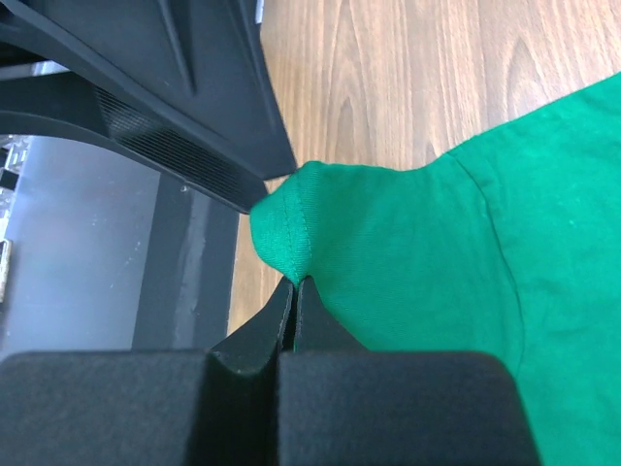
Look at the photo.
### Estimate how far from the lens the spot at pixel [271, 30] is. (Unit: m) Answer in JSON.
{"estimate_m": 0.404}

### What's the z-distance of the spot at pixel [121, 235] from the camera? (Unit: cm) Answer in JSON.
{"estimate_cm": 44.3}

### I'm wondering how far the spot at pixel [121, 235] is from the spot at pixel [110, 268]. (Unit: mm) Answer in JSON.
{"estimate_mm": 40}

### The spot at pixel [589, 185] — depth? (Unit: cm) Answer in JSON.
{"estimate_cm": 22.1}

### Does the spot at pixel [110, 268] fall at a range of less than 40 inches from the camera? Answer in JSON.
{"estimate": true}

